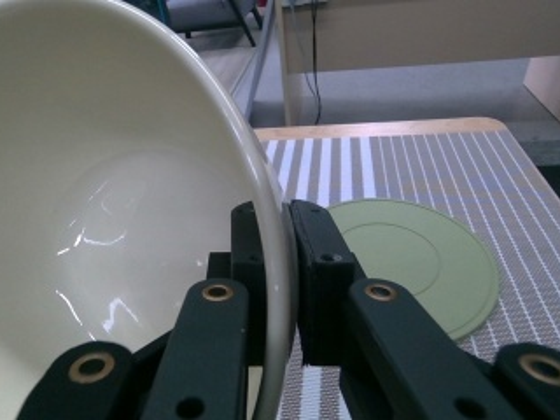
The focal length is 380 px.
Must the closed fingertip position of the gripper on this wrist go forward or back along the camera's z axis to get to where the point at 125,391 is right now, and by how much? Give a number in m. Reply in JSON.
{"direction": "back", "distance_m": 0.060}

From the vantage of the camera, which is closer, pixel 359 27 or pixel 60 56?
pixel 60 56

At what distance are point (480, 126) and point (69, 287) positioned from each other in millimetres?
472

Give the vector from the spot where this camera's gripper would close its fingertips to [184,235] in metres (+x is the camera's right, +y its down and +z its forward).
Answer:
(-0.041, 0.005, 0.054)

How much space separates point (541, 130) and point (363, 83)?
37.24 inches

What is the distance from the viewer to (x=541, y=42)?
1.460 metres

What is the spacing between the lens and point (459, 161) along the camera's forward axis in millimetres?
421

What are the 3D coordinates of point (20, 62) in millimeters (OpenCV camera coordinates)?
(-91, -52, 125)

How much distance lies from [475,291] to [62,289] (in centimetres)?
26.7

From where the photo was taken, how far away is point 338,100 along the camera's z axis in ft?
6.968

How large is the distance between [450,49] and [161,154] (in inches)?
62.87

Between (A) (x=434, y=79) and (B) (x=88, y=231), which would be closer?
(B) (x=88, y=231)

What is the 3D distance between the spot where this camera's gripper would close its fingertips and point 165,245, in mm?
76

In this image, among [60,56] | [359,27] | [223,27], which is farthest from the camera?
[223,27]

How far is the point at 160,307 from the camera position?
166mm

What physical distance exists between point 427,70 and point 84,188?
2494 millimetres

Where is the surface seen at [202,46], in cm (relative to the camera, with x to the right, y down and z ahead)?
(-69.9, -146.4, 334.2)

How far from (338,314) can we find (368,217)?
0.288 m

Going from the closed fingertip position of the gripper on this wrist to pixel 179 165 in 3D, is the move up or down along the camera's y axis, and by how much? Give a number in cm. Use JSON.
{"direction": "up", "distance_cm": 2.6}

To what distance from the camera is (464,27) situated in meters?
1.429

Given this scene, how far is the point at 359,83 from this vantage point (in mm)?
2297

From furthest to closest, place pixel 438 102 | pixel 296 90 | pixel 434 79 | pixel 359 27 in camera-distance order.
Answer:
pixel 434 79
pixel 438 102
pixel 296 90
pixel 359 27

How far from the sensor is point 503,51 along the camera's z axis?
148.4 centimetres

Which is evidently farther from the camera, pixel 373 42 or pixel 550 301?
pixel 373 42

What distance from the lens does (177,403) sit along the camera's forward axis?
0.047 meters

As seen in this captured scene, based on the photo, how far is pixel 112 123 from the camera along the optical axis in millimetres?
158

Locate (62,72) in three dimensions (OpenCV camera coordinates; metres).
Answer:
(-0.081, -0.051, 0.134)
